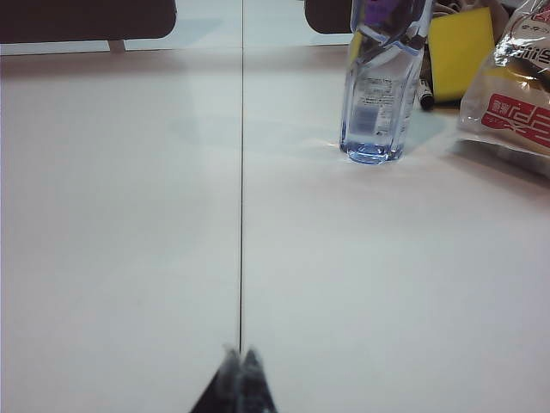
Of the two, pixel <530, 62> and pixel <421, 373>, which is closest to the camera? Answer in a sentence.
Pixel <421, 373> is in front.
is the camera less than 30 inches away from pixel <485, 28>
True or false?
true
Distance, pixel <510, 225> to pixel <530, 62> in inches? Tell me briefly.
Estimated: 5.9 inches.
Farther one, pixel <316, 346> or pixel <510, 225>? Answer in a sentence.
Pixel <510, 225> is the more distant one.
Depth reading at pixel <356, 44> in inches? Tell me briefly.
Roughly 12.6 inches.
